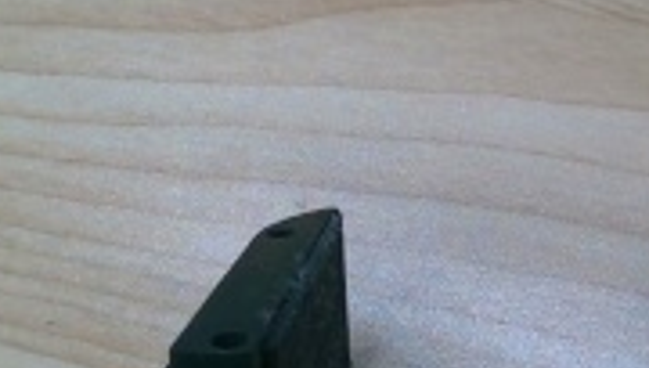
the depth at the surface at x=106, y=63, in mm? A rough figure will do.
148 mm.
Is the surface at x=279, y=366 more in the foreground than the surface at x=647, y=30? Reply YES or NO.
YES.
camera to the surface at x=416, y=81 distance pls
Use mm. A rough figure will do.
136 mm.
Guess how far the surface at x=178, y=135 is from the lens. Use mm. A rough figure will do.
137 mm.
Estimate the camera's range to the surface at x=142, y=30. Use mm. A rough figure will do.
151 mm.
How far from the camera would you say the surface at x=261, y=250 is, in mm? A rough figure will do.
87 mm.
